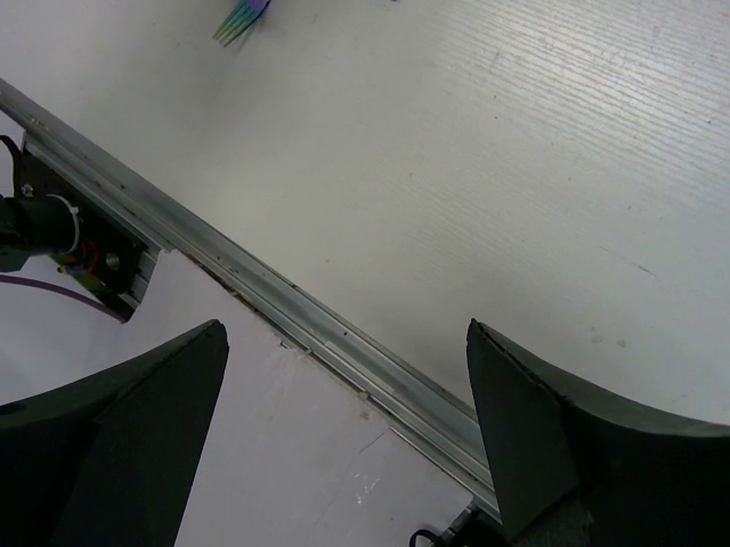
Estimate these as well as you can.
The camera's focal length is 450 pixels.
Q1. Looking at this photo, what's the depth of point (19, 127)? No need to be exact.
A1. ~20in.

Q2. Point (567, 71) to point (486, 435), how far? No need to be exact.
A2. ~10in.

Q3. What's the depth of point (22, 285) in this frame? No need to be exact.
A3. ~23in.

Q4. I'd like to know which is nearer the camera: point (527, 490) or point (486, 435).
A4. Point (527, 490).

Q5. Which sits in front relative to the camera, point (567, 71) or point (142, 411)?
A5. Point (142, 411).

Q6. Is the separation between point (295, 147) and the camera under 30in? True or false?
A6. True.

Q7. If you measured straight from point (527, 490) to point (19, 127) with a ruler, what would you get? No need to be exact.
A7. ~25in.

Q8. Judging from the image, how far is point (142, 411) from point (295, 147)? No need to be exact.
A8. ~12in.

